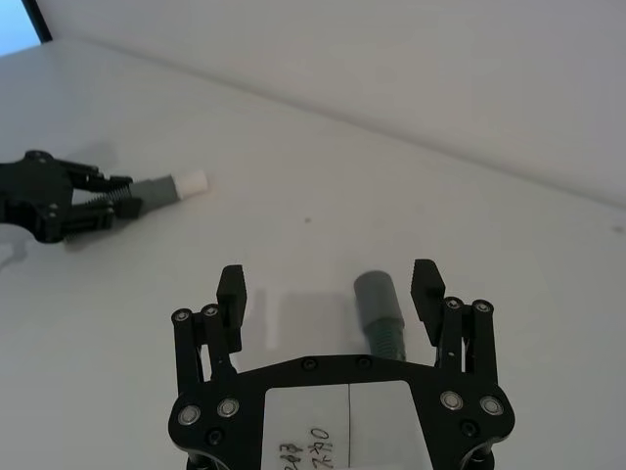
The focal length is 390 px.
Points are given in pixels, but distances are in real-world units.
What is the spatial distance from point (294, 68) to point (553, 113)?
0.29 m

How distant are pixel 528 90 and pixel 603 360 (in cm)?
24.5

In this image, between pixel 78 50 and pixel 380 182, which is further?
pixel 78 50

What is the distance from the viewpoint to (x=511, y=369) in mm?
269

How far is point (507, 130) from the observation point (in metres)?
0.40

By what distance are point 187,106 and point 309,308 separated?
0.34m

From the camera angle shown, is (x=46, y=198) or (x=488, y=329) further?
(x=46, y=198)

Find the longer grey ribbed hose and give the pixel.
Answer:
(379, 305)

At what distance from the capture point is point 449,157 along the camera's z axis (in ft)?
1.44

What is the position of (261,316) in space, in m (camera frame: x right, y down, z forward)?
(-0.041, 0.064, 0.300)

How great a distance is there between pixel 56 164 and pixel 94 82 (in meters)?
0.30

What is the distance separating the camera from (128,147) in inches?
17.25

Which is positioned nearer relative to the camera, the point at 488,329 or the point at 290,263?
the point at 488,329

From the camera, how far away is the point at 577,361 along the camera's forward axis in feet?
0.89

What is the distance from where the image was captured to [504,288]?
321 mm

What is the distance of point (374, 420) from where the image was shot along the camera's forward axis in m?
0.10

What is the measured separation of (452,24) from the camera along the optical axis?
36.0 centimetres

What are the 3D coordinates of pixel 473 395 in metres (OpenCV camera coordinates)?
(0.045, 0.045, 0.108)
